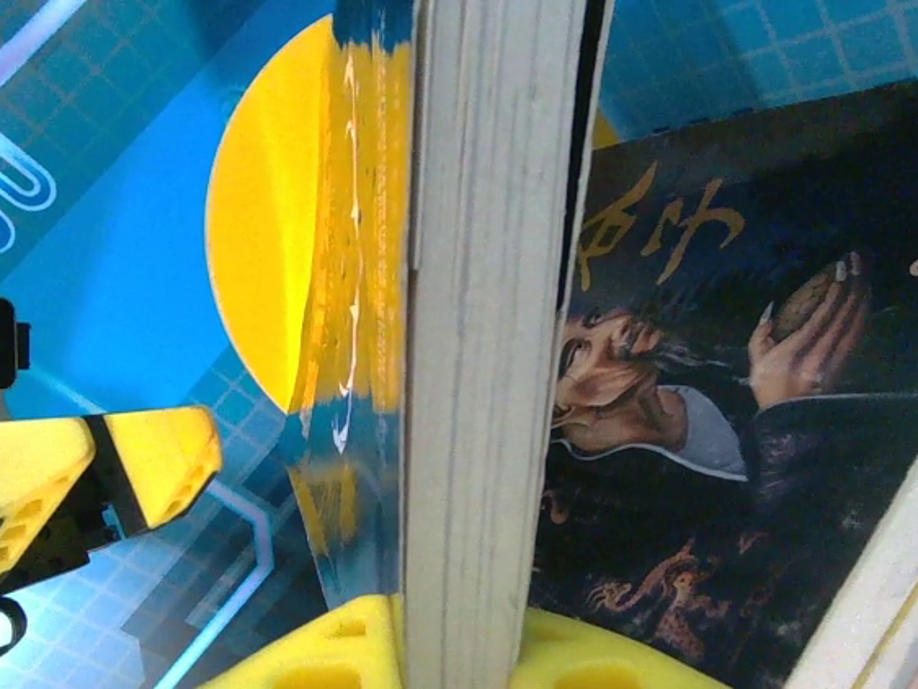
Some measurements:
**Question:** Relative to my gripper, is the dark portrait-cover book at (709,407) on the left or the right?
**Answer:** right

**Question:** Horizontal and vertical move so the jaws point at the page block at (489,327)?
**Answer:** 0.1 inches right, 2.0 inches up

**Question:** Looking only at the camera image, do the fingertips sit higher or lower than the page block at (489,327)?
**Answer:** lower

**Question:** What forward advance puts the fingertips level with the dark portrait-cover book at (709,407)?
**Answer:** 1.8 inches

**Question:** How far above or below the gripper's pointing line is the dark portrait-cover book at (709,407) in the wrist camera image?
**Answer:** 0.5 inches up

